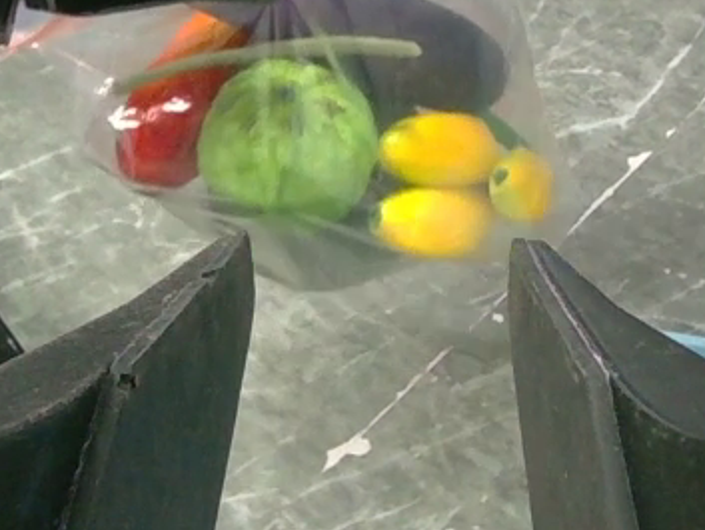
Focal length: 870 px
Assuming the lens faces south, is the dark eggplant west or east of the green melon?
west
To switch this shot from landscape to portrait, suppose you rotate it a quarter turn to the left, counterclockwise. Would the dark eggplant then sit below or above the green melon?
above
With the camera turning leftward, would whatever is at the centre of the current view leave the shot later or earlier than the orange carrot?
earlier
